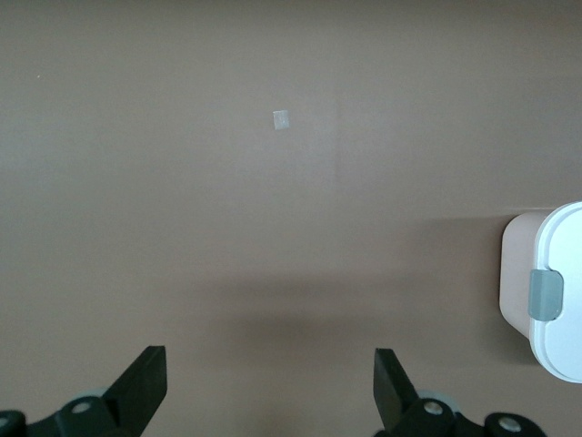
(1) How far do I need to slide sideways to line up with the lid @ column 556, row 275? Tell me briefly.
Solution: 33.6 cm to the right, approximately.
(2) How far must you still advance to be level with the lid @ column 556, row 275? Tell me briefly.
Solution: 26.7 cm forward.
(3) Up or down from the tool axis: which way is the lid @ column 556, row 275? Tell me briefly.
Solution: Move down.
